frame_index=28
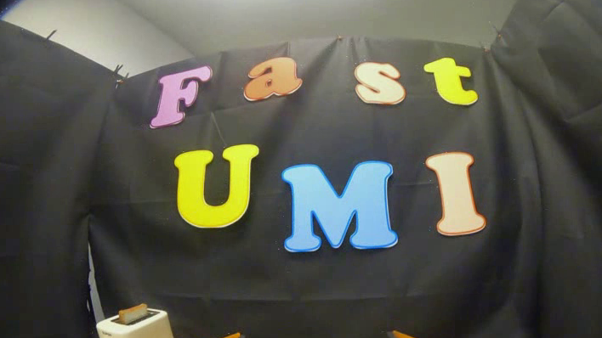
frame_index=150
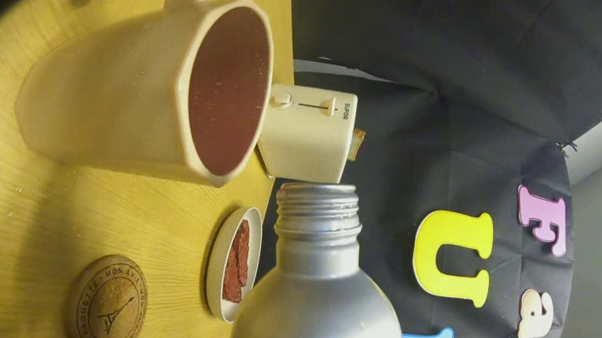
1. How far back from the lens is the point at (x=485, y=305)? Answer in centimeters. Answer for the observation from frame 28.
59.0 cm
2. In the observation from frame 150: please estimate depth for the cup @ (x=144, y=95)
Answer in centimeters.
5.8 cm
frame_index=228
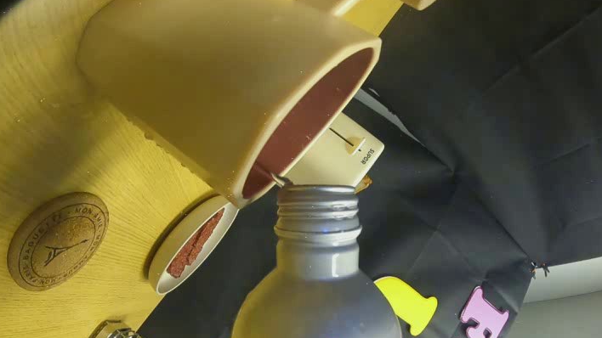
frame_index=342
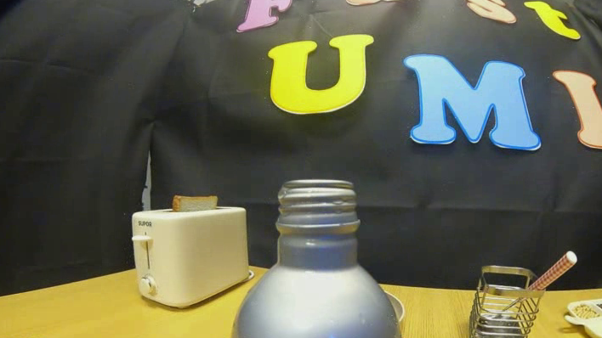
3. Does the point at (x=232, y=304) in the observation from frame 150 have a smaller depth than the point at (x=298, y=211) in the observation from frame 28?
Yes
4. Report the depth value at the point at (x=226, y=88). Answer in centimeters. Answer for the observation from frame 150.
11.7 cm
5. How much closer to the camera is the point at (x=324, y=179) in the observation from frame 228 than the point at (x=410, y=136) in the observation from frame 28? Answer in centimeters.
37.6 cm
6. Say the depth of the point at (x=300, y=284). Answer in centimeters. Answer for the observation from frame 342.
8.2 cm
